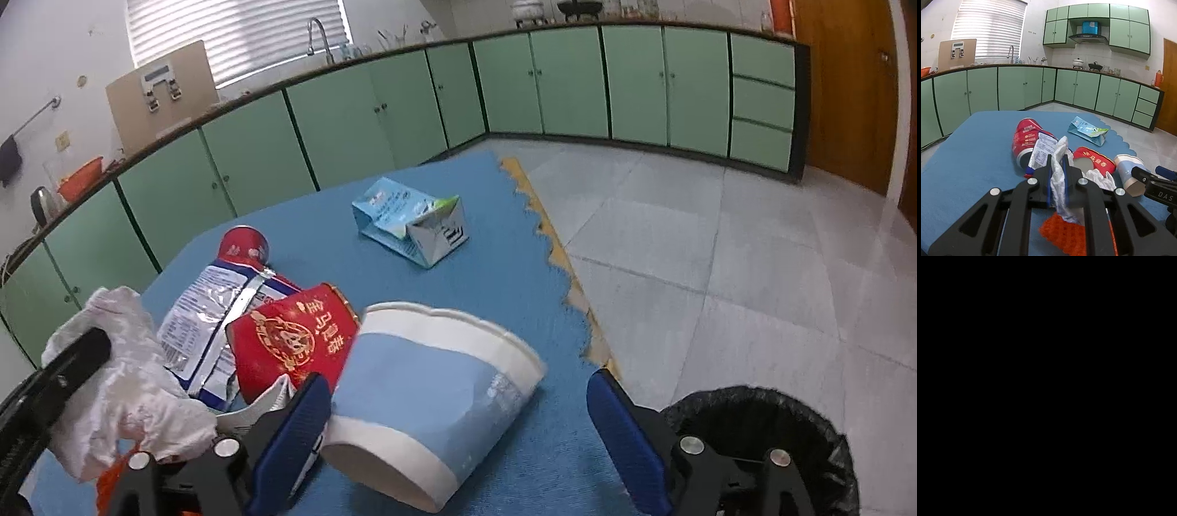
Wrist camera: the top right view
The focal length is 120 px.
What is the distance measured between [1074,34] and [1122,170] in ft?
10.18

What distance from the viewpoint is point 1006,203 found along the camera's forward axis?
0.06m

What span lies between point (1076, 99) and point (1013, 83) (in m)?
1.27

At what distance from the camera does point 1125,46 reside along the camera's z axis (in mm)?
1438

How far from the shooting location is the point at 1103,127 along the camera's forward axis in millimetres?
396

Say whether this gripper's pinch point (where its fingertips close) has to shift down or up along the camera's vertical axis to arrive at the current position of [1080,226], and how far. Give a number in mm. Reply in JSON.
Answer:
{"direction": "down", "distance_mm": 70}

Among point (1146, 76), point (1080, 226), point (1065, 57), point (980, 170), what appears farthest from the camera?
point (1065, 57)

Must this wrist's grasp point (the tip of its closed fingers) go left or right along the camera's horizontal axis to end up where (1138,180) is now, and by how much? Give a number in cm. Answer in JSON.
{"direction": "right", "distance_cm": 12.2}

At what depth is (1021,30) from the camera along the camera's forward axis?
1826mm

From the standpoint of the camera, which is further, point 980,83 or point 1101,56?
point 1101,56

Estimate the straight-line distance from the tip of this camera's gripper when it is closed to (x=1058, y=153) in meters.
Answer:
0.02

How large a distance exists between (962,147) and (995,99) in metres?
1.41

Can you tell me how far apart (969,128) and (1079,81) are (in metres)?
2.18

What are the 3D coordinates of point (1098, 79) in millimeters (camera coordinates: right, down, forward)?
(878, -881, 1912)

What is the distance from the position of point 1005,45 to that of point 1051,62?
144.1cm

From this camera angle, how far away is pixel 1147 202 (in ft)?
0.44

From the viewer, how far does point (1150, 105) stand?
1464 millimetres

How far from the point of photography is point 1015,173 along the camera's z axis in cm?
21.1

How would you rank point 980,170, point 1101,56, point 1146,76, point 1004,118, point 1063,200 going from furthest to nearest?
point 1101,56
point 1146,76
point 1004,118
point 980,170
point 1063,200

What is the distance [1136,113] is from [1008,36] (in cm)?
272.3

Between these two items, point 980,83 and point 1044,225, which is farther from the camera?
point 980,83

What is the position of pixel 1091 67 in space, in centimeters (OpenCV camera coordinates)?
(83.4, -123.3, 209.4)

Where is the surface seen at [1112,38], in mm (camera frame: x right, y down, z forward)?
(1106, -1644, 1526)

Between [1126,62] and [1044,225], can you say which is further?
[1126,62]

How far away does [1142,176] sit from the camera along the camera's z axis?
0.12 m

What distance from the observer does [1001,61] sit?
180.2 cm

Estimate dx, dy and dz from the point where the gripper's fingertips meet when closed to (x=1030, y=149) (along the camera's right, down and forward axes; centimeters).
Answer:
(-4.1, 0.1, 7.4)
